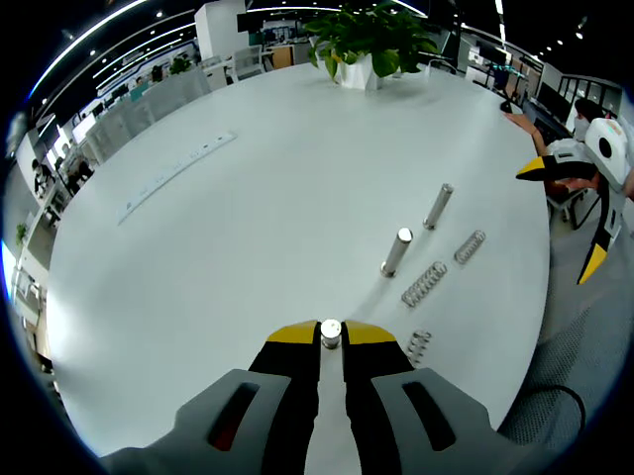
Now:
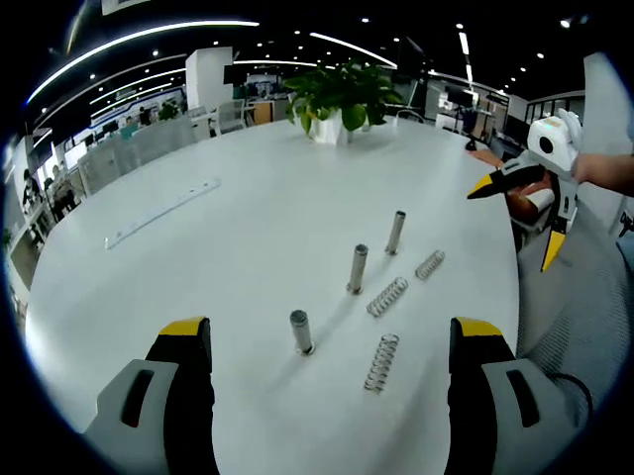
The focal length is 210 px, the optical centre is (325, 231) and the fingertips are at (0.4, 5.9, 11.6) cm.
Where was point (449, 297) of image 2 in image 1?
[485, 287]
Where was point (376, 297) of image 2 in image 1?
[412, 284]
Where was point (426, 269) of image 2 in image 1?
[465, 252]
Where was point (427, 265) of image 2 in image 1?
[467, 248]
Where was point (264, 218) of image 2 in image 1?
[287, 176]
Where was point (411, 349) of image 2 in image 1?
[442, 347]
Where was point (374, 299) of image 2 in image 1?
[410, 286]
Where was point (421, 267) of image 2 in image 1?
[461, 250]
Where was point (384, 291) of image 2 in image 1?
[421, 278]
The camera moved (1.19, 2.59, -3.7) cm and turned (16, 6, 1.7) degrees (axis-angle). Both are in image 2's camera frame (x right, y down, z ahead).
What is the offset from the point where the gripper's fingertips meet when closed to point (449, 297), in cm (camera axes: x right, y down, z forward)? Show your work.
Match in image 1: (485, 287)
Lens distortion: large, but it has little effect on this depth
Corrected for the turn = (485, 287) rotated by (-16, -6, -1.7) degrees = (471, 345)
Parallax in y = 345 - 297 = 48 px
Pixels from centre = 345 - 231 = 114 px
Depth = (focal length * move down - pixels from centre * move ahead) / parallax = (210 * 2.59 - 114 * (-3.7)) / 48 = (543.9 - (-421.8)) / 48 = 965.7 / 48 = 20.1 cm
Right of the camera ~ 14.1 cm
Down from the camera ~ 7.5 cm
From the fingertips = (right, down, depth) - fingertips = (14.1, 7.5, 20.1) - (0.4, 5.9, 11.6) = (13.7, 1.6, 8.5) cm
If I closed now, would that point be between the fingertips? no
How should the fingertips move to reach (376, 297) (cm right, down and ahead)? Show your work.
Match in image 1: (412, 284)
Lens distortion: small
Corrected for the turn = (412, 284) rotated by (-16, -6, -1.7) degrees = (398, 347)
Parallax in y = 347 - 297 = 50 px
Pixels from centre = 347 - 231 = 116 px
Depth = (focal length * move down - pixels from centre * move ahead) / parallax = (210 * 2.59 - 116 * (-3.7)) / 50 = (543.9 - (-429.2)) / 50 = 973.1 / 50 = 19.5 cm
Right of the camera ~ 5.1 cm
Down from the camera ~ 6.5 cm
From the fingertips = (right, down, depth) - fingertips = (5.1, 6.5, 19.5) - (0.4, 5.9, 11.6) = (4.7, 0.6, 7.9) cm
If I closed now, would that point be between the fingertips? no
